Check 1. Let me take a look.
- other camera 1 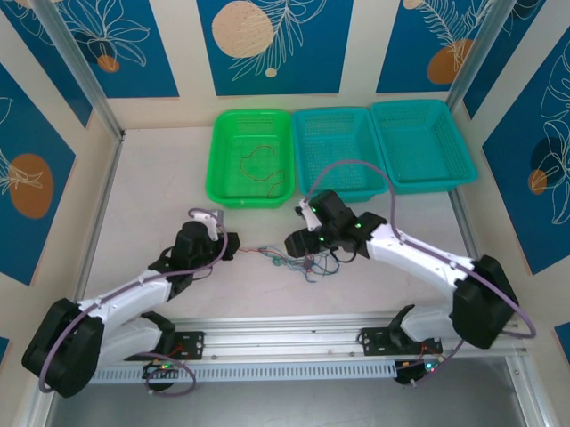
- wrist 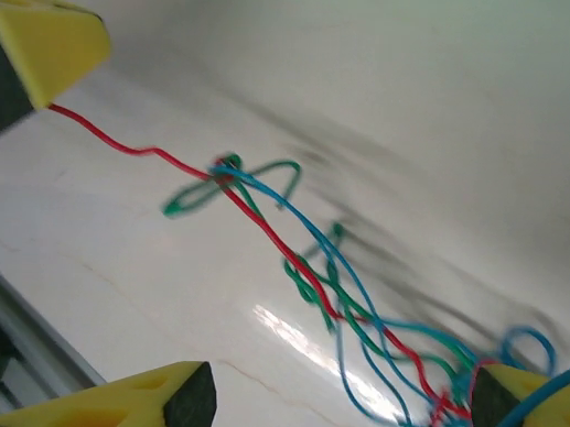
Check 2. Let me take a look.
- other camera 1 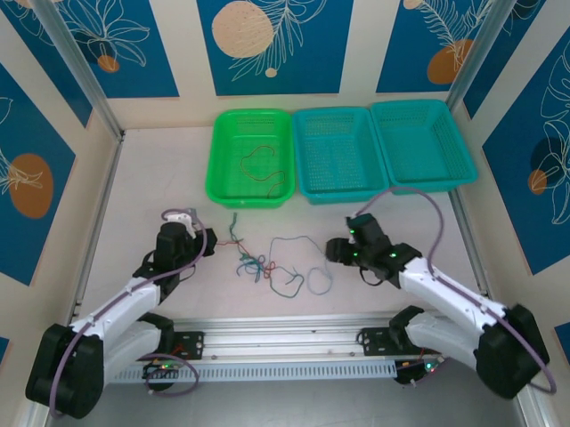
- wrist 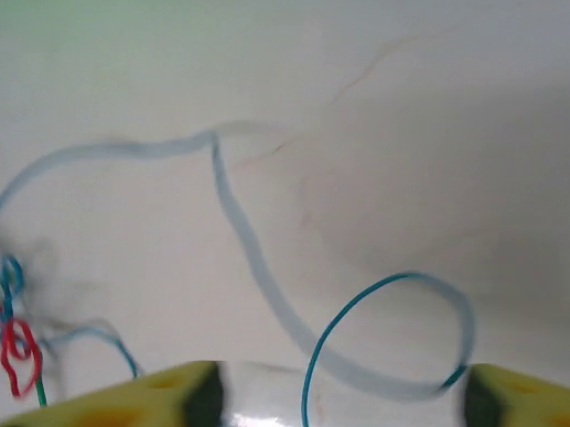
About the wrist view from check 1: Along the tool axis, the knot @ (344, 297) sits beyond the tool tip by 0.107 m.
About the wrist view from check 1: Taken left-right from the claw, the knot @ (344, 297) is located 0.001 m to the right.
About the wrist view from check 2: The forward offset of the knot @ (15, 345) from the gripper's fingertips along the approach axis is 0.116 m.
